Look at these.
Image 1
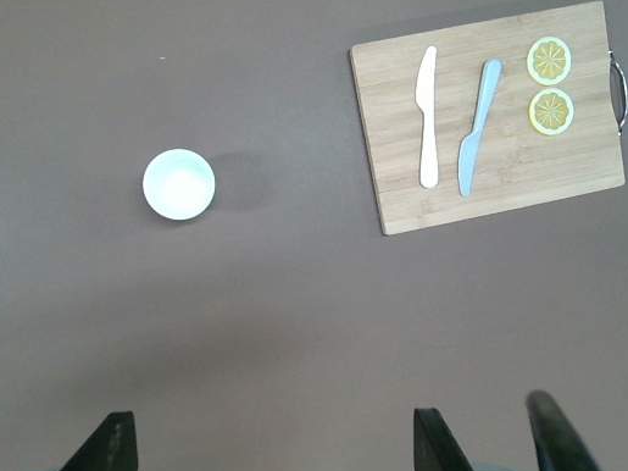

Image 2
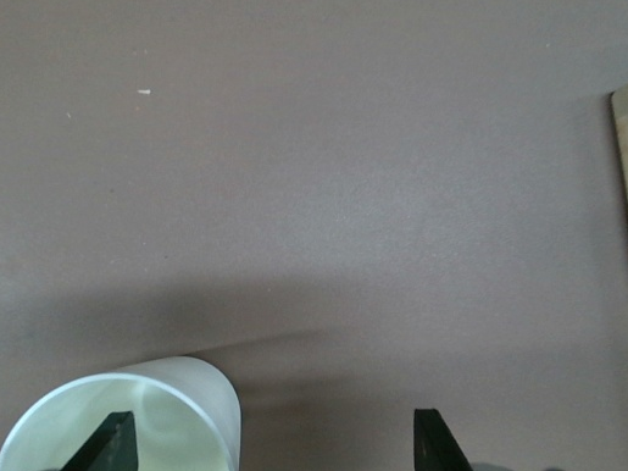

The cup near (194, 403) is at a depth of 145 mm.
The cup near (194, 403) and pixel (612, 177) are 214 mm apart.
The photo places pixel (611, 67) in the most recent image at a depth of 232 mm.
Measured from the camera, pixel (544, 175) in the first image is 614 mm away.
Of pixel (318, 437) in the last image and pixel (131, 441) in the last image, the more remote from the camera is pixel (318, 437) in the last image.
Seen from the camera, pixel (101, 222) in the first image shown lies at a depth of 579 mm.
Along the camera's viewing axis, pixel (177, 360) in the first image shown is 599 mm out.
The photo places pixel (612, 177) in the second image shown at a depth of 228 mm.
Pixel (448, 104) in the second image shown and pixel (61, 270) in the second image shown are 203 mm apart.
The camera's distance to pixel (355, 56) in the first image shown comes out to 578 mm.
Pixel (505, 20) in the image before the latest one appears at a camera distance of 591 mm.
